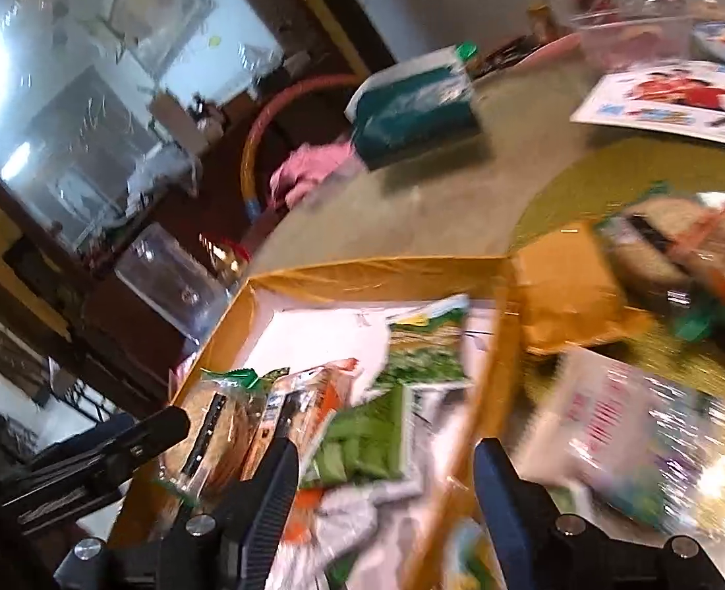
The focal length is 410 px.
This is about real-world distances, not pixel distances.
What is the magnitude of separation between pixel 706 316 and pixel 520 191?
22.2cm

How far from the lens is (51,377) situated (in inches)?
67.49

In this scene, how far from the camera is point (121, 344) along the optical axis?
41.71 inches

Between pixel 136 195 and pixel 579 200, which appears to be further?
pixel 136 195

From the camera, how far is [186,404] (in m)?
0.259

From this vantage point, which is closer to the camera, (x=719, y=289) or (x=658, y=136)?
(x=719, y=289)

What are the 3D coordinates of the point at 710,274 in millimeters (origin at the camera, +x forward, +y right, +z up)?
(133, 156, 15)

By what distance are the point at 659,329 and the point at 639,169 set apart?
0.498 ft

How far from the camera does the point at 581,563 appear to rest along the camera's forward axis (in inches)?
2.10

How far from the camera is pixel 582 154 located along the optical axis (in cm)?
32.4

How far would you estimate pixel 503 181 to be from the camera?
363 millimetres

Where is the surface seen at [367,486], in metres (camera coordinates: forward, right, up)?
(0.169, 0.002, -0.086)

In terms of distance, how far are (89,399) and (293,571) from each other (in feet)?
8.653

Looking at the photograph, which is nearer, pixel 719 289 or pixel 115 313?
pixel 719 289

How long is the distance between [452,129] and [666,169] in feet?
0.705

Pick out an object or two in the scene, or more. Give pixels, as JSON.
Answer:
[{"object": "printed leaflet", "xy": [720, 113]}]

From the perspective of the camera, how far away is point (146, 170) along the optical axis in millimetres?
1090

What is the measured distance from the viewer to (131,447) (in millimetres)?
152
